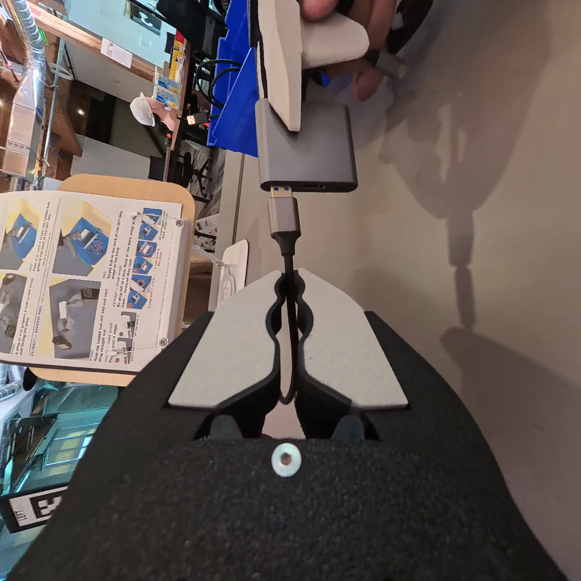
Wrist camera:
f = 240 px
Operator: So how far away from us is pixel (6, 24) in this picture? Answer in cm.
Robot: About 385.1 centimeters from the camera.
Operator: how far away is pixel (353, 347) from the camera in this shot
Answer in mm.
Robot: It's roughly 80 millimeters from the lens.
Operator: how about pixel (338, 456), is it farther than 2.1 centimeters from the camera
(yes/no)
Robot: yes
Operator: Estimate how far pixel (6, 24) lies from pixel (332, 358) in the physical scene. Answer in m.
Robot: About 7.233 meters.
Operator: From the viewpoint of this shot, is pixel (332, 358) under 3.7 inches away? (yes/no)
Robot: yes
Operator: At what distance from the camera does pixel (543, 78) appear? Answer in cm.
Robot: Its depth is about 13.4 centimeters.
